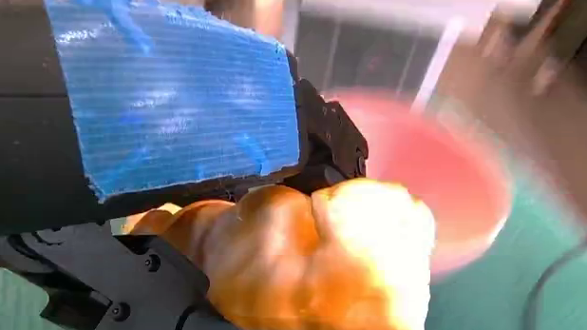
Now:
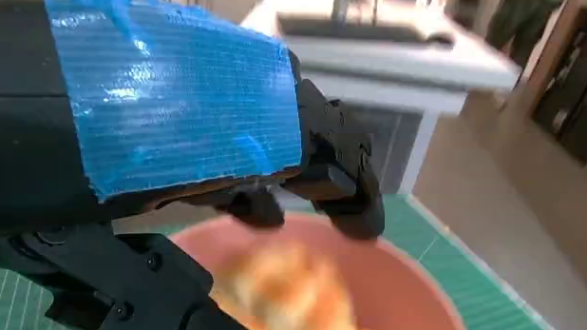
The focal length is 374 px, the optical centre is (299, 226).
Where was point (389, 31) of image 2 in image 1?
out of view
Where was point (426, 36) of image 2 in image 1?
out of view
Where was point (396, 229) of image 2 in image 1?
hidden
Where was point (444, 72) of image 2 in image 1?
out of view
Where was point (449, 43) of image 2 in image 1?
out of view
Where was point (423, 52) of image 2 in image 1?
out of view
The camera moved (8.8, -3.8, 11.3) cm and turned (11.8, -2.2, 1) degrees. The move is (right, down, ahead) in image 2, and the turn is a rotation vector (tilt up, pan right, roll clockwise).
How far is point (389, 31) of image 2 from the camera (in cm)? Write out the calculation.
Match in image 1: out of view, so can't triangulate
Estimated depth: about 94.8 cm
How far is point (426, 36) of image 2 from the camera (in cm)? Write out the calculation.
Match in image 1: out of view, so can't triangulate
Estimated depth: about 94.5 cm
